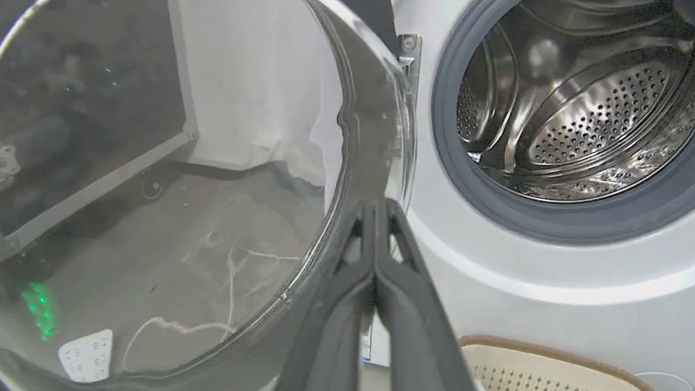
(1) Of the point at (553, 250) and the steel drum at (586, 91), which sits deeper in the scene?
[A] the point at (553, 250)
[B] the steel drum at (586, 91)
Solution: B
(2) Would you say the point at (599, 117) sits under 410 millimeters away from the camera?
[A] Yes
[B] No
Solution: B
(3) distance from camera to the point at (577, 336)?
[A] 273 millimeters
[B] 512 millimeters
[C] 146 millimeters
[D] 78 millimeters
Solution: B
